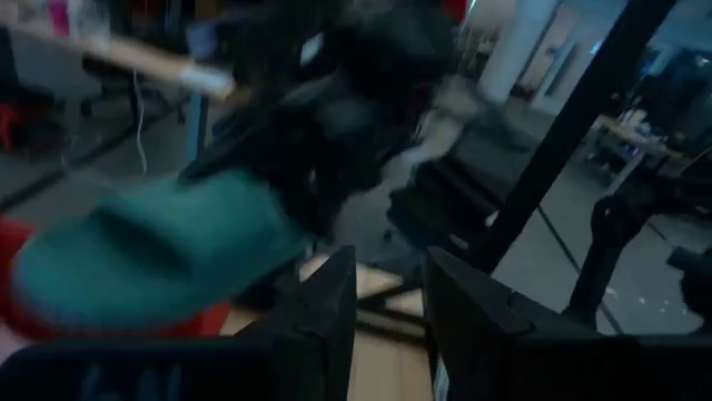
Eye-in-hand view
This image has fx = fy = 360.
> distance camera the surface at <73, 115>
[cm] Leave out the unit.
257.8
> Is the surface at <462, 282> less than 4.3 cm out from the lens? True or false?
false
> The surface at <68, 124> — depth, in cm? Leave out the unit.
248.4
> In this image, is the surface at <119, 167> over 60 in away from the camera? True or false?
true
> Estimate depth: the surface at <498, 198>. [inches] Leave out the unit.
76.6
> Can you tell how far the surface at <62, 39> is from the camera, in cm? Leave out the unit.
167.2
